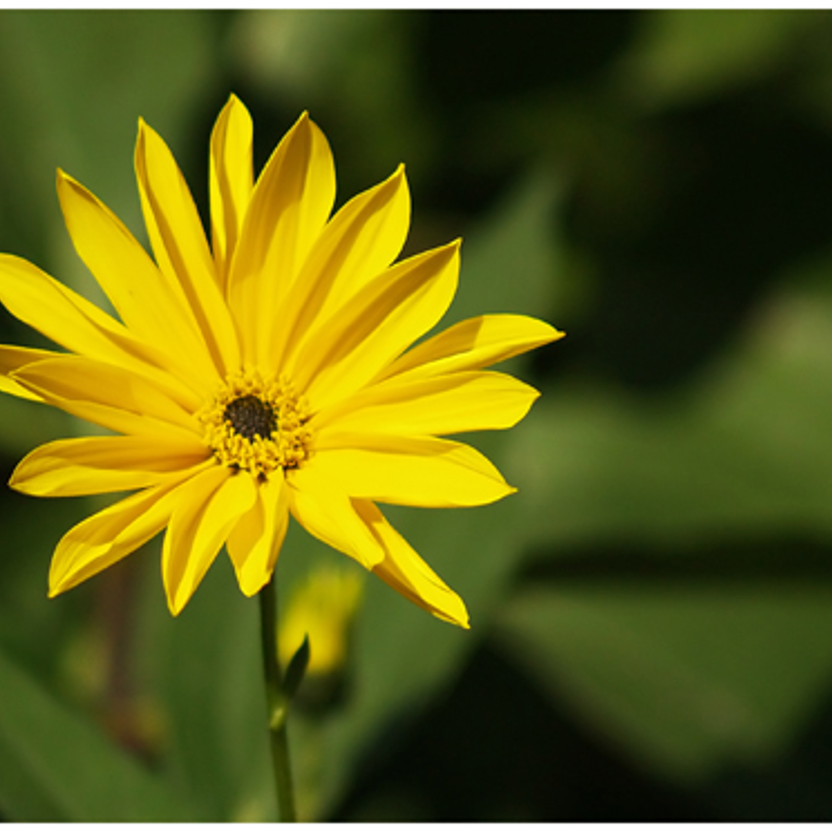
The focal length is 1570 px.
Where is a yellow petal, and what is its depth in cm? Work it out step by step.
Location: (184, 244)
Edges: (139, 119), (231, 372)
Size in the image = √((231 - 139)² + (372 - 119)²) = 269 px
Actual size ≈ 3.6 cm
Distance from the camera = focal length · actual size / size in the image = 1570 · 3.6 / 269 = 21.0 cm
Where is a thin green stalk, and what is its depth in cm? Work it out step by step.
Location: (276, 703)
Edges: (267, 582), (287, 821)
Size in the image = √((287 - 267)² + (821 - 582)²) = 240 px
Actual size ≈ 3.3 cm
Distance from the camera = focal length · actual size / size in the image = 1570 · 3.3 / 240 = 21.6 cm
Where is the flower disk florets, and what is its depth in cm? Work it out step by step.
Location: (258, 426)
Edges: (206, 405), (309, 446)
Size in the image = √((309 - 206)² + (446 - 405)²) = 111 px
Actual size ≈ 1.5 cm
Distance from the camera = focal length · actual size / size in the image = 1570 · 1.5 / 111 = 21.2 cm
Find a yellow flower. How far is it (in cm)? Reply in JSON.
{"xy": [256, 370], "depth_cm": 22.1}
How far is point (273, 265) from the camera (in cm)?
21.5
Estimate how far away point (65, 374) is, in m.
0.200
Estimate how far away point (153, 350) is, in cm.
21.2
